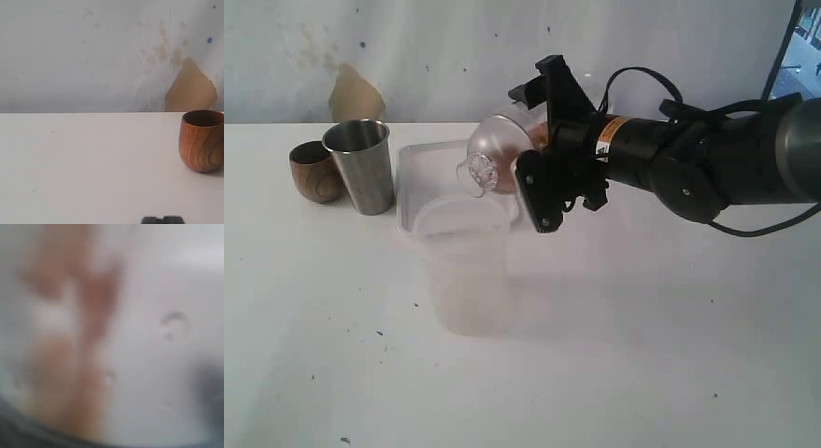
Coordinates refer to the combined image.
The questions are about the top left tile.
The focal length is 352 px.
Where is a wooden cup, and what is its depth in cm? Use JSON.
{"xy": [204, 140], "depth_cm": 47.3}
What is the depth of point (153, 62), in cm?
71.6
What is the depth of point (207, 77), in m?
0.730
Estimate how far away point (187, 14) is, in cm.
66.9
